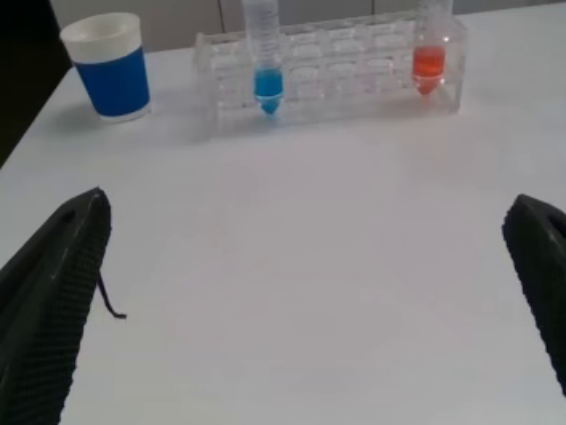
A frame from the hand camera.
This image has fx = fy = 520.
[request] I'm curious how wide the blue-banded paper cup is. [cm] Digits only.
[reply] 6.1
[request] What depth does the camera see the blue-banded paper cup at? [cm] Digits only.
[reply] 48.8
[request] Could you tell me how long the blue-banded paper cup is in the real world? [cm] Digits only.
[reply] 10.9
